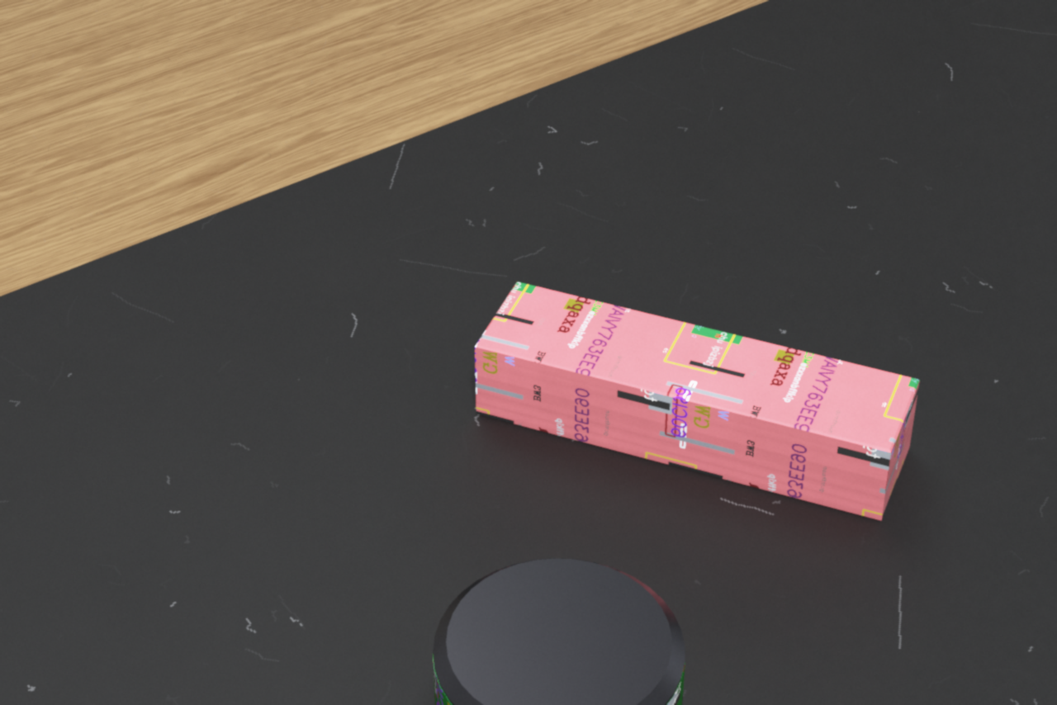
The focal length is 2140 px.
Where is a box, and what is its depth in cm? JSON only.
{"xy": [697, 399], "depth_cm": 81.6}
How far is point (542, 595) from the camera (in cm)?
63.8
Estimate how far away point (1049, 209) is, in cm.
97.1
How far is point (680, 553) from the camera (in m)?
0.81
